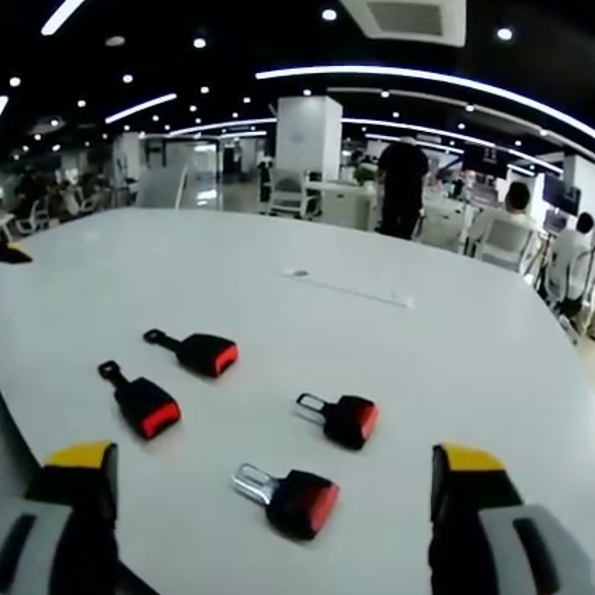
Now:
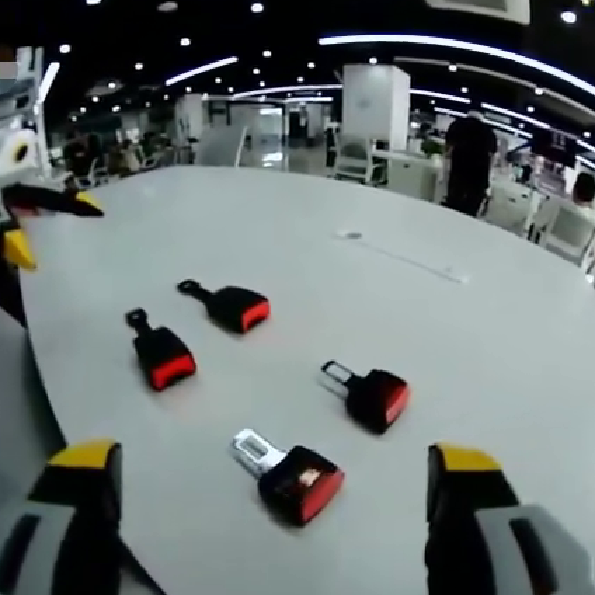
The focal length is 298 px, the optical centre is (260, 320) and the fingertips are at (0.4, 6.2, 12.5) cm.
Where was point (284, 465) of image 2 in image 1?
[285, 488]
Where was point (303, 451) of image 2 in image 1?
[299, 474]
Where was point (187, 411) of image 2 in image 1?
[179, 456]
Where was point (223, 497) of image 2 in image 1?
[229, 524]
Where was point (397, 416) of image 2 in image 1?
[371, 432]
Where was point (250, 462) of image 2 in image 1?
[251, 493]
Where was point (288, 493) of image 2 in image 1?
[297, 511]
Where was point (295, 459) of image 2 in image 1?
[294, 482]
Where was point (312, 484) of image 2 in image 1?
[315, 501]
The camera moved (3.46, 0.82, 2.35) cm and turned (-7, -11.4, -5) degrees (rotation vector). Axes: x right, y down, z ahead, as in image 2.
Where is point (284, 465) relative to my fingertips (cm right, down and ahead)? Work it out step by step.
Same point in image 1: (285, 488)
Lens distortion: noticeable, but triangulation still works here
Corrected for the turn = (285, 488) rotated by (7, 11.4, 5) degrees = (330, 451)
Disparity in x = 330 - 284 = 46 px
Pixels from centre = 330 - 260 = 70 px
Depth = (focal length * move right - pixels from centre * move ahead) / disparity = (298 * 3.46 - 70 * 2.35) / 46 = (1031.08 - 164.5) / 46 = 866.58 / 46 = 18.8 cm
Right of the camera ~ 1.6 cm
Down from the camera ~ 10.0 cm
From the fingertips = (right, down, depth) - fingertips = (1.6, 10.0, 18.8) - (0.4, 6.2, 12.5) = (1.2, 3.8, 6.3) cm
Between the fingers? no
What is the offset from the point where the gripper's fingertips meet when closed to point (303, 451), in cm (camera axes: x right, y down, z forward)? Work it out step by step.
Same point in image 1: (299, 474)
Lens distortion: noticeable, but triangulation still works here
Corrected for the turn = (299, 474) rotated by (7, 11.4, 5) degrees = (346, 441)
Disparity in x = 346 - 303 = 43 px
Pixels from centre = 346 - 260 = 86 px
Depth = (focal length * move right - pixels from centre * move ahead) / disparity = (298 * 3.46 - 86 * 2.35) / 43 = (1031.08 - 202.1) / 43 = 828.98 / 43 = 19.3 cm
Right of the camera ~ 3.0 cm
Down from the camera ~ 9.2 cm
From the fingertips = (right, down, depth) - fingertips = (3.0, 9.2, 19.3) - (0.4, 6.2, 12.5) = (2.6, 3.0, 6.8) cm
Between the fingers? no
